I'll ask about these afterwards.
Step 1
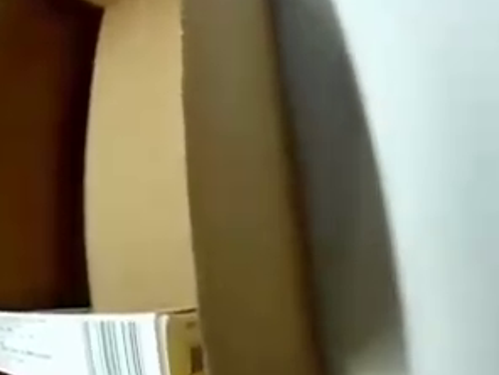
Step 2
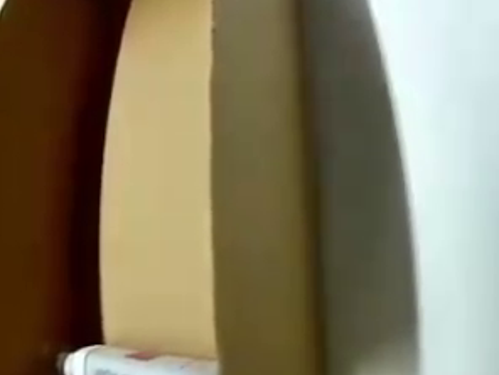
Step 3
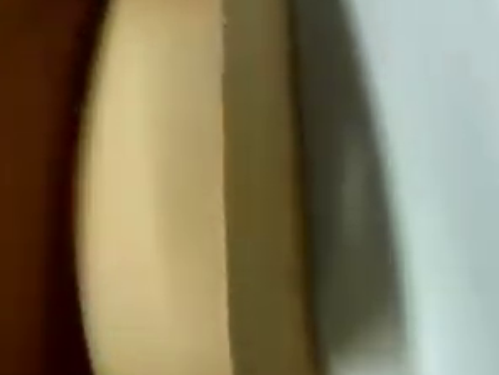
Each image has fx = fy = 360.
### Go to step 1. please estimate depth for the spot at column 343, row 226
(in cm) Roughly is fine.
14 cm.

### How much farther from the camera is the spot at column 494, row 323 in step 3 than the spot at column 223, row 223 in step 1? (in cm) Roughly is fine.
3 cm.

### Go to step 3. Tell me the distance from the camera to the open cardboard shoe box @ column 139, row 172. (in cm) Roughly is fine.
18 cm.

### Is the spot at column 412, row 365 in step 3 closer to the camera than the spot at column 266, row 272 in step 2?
No.

